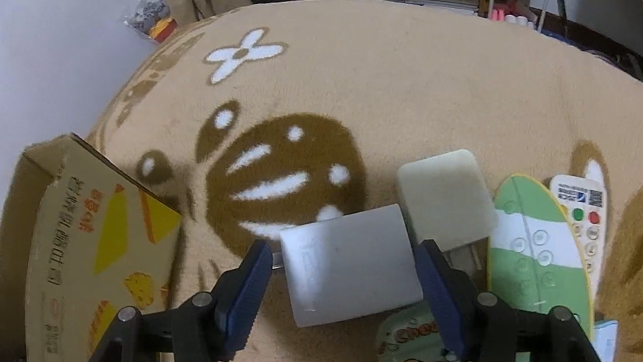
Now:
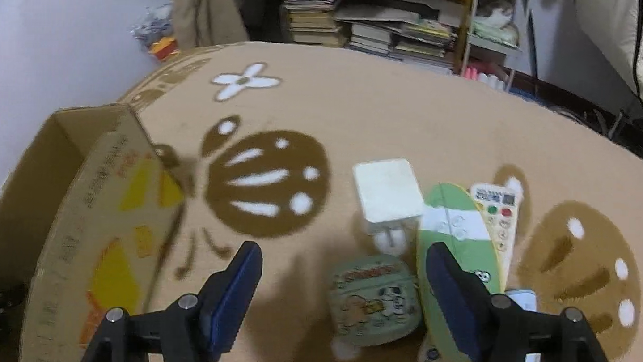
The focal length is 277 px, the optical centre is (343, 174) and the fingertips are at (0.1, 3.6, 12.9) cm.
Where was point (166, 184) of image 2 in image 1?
[153, 211]
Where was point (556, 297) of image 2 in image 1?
[631, 313]
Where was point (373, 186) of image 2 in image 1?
[426, 193]
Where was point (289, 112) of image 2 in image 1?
[300, 87]
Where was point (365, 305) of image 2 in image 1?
out of view
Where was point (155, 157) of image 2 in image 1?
[131, 183]
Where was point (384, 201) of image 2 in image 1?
[443, 215]
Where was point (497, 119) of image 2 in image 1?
[555, 79]
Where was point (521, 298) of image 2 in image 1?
[606, 330]
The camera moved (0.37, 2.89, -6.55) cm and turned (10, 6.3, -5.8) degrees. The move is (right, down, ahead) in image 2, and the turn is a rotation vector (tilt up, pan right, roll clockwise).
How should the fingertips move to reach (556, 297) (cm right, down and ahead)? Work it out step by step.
In image 1: (631, 313)
Lens distortion: too large to triangulate
Estimated depth ≈ 14.8 cm
Right of the camera ≈ 16.3 cm
Down from the camera ≈ 9.4 cm
Offset = (right, down, depth) − fingertips = (16.3, 9.4, 14.8) − (0.1, 3.6, 12.9) = (16.2, 5.8, 1.9) cm
If I closed now, would that point be between the fingertips? no
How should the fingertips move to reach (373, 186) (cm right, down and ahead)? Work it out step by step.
In image 1: (426, 193)
Lens distortion: small
Corrected for the turn = (426, 193) rotated by (-10, -6.3, 5.8) degrees = (391, 248)
Parallax in y = 248 − 186 = 62 px
Pixels from centre = 248 − 174 = 74 px
Depth = (focal length × move down − pixels from centre × move ahead) ÷ parallax = (277 × 2.89 − 74 × (-6.55)) ÷ 62 = (800.53 − (-484.7)) ÷ 62 = 1285.23 ÷ 62 = 20.7 cm
Right of the camera = (x − centre x) × depth ÷ focal length = (373 − 343) × 20.7 ÷ 277 = 2.2 cm
Down from the camera = (y − centre y) × depth ÷ focal length = (186 − 174) × 20.7 ÷ 277 = 0.9 cm
Offset = (right, down, depth) − fingertips = (2.2, 0.9, 20.7) − (0.1, 3.6, 12.9) = (2.1, -2.7, 7.8) cm
If I closed now, would that point be between the fingertips? no
